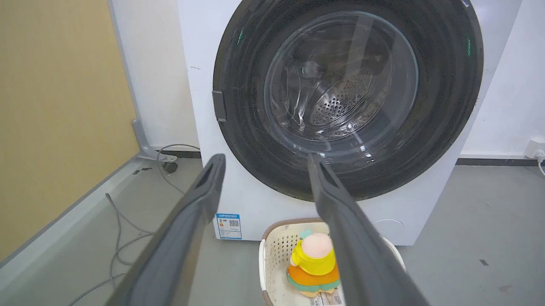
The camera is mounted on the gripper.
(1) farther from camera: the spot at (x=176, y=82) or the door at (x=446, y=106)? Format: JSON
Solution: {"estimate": "spot at (x=176, y=82)"}
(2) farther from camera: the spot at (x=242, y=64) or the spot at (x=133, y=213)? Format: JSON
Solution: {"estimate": "spot at (x=133, y=213)"}
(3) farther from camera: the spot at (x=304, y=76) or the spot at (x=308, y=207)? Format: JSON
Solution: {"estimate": "spot at (x=308, y=207)"}
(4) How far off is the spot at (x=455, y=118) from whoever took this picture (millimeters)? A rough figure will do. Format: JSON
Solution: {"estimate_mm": 386}
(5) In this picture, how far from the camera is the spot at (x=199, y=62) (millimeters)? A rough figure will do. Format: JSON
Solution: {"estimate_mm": 402}
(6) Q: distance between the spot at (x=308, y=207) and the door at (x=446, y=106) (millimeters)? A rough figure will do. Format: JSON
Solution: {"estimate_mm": 381}
